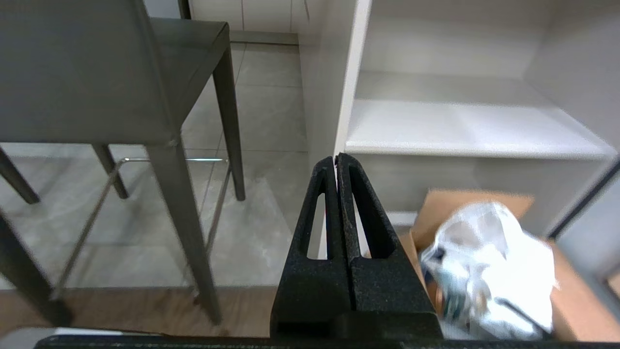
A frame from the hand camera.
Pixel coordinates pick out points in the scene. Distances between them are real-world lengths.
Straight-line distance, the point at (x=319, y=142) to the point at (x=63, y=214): 852 millimeters.
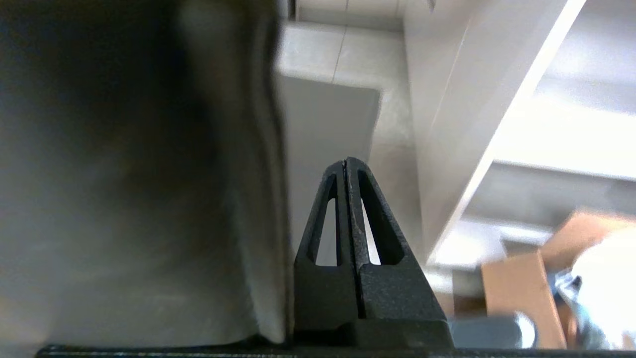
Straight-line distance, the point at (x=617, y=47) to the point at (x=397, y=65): 1106 millimeters.
